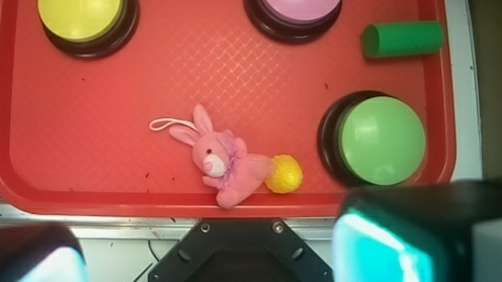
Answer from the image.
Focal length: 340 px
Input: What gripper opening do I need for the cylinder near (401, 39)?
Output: 0.029 meters
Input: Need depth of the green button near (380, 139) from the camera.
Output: 0.261 meters
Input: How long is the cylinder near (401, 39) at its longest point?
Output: 0.070 meters
